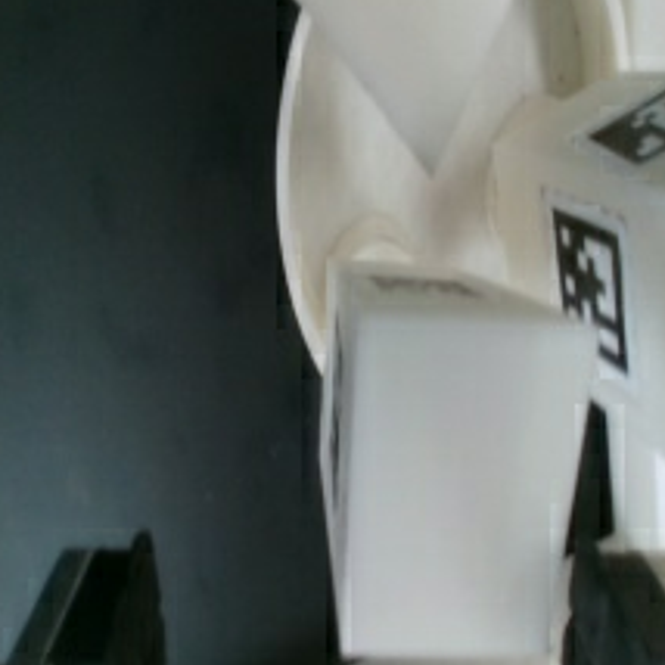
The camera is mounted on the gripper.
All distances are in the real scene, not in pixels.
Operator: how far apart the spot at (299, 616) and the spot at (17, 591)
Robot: Roughly 11.5 cm
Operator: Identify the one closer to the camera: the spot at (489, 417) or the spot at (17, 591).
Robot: The spot at (489, 417)
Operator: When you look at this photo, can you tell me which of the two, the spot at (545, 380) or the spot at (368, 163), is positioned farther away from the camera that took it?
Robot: The spot at (368, 163)
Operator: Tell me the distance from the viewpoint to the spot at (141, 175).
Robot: Roughly 16.6 cm
